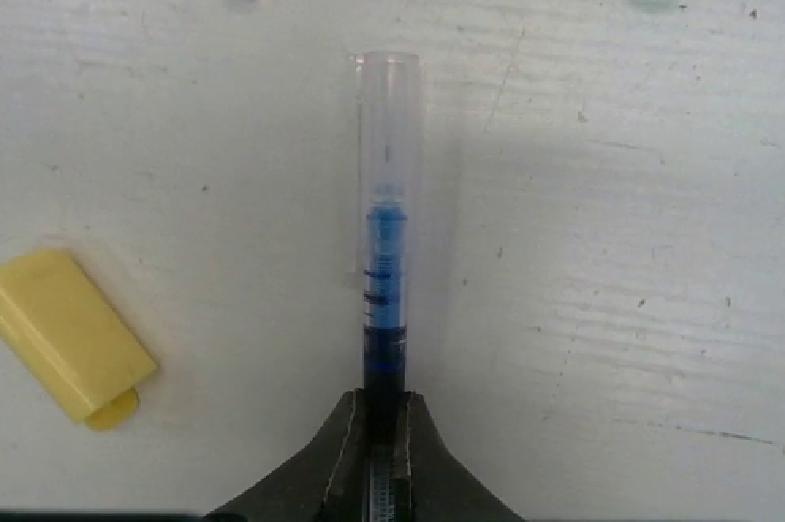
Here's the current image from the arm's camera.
how long is the yellow eraser block actually, not in the image
Use cm.
4.6 cm
Ignore everything else; how wide is the yellow eraser block, in cm?
2.4 cm
How far apart are the white table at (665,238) and the yellow eraser block at (60,337) in real space, point to point, in cm?
14.0 cm
depth of the white table
Use cm.
13.8 cm
Please tell me the depth of the yellow eraser block as seen from the camera. Use cm.
14.3 cm
